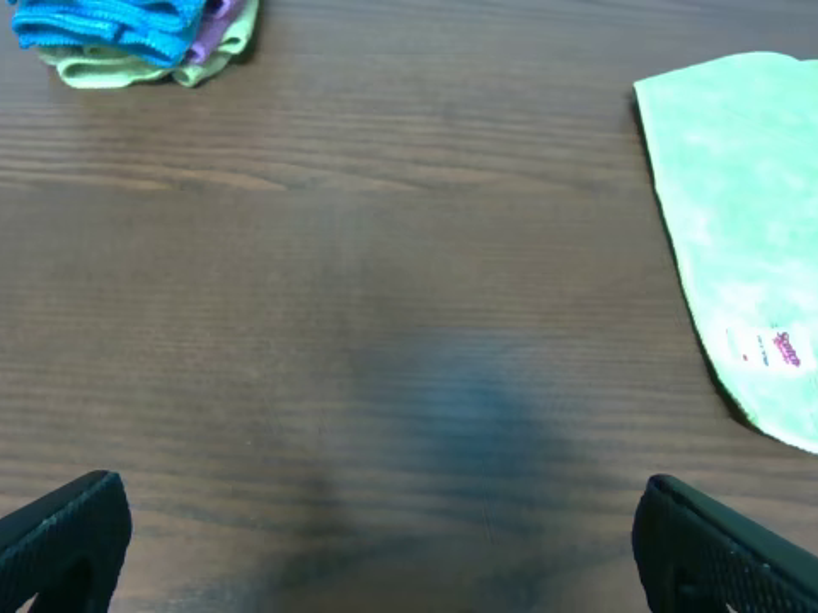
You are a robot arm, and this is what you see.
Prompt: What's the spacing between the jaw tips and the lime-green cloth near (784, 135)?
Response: Close to 38 centimetres.

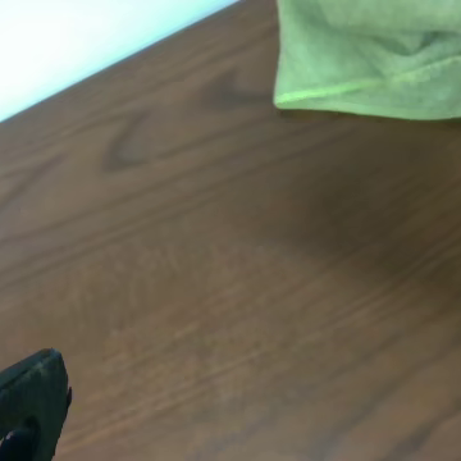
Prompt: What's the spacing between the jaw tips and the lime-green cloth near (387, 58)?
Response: Close to 23 centimetres.

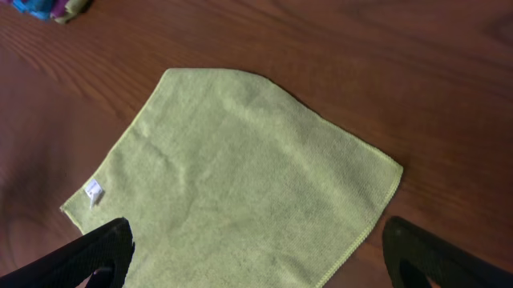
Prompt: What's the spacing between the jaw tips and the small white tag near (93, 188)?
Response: Close to 34 centimetres.

